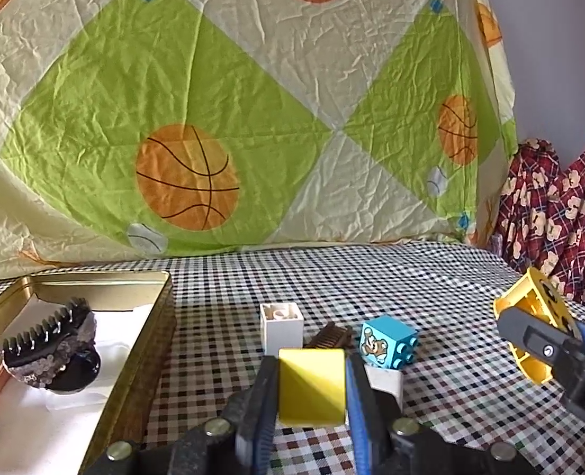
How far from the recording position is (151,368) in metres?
0.203

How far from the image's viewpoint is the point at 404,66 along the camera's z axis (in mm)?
536

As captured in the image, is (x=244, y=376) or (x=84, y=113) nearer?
(x=244, y=376)

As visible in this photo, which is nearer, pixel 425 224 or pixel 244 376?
pixel 244 376

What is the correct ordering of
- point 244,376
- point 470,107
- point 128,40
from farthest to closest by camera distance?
point 470,107
point 128,40
point 244,376

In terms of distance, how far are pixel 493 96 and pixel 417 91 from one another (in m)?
0.290

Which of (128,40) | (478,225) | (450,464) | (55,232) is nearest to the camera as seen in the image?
(450,464)

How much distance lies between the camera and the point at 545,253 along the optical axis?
686mm

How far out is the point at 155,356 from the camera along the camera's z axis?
217 mm

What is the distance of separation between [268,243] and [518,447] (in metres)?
0.454

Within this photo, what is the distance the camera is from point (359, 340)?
0.294m

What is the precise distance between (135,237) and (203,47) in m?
0.304

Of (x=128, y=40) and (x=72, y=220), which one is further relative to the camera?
(x=72, y=220)

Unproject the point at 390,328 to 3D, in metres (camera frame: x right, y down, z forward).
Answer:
(0.083, 0.076, 0.257)

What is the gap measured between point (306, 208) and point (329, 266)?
0.358 ft

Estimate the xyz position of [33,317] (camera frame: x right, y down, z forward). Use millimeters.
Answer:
(-286, 73, 263)

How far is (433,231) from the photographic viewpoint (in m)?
0.647

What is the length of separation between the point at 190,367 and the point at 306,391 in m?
0.166

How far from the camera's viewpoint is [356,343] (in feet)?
0.948

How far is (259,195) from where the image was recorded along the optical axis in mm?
500

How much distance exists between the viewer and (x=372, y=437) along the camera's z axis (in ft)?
0.222

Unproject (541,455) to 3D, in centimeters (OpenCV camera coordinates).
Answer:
(17.3, 14.4, 13.4)

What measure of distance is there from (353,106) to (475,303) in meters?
0.373
